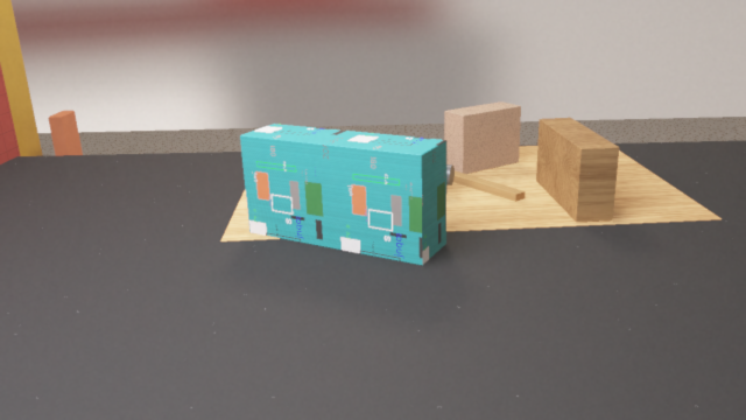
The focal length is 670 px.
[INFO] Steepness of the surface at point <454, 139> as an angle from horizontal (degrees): 90
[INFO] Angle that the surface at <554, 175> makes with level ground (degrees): 90
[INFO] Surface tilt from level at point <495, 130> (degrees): 90
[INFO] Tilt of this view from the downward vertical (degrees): 70
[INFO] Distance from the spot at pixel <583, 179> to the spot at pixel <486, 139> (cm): 25.9
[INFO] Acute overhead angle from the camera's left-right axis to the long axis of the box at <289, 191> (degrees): 29
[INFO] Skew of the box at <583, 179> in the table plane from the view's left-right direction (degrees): 87
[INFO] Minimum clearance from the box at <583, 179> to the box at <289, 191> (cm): 17.9
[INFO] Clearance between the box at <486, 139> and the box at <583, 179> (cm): 9.3
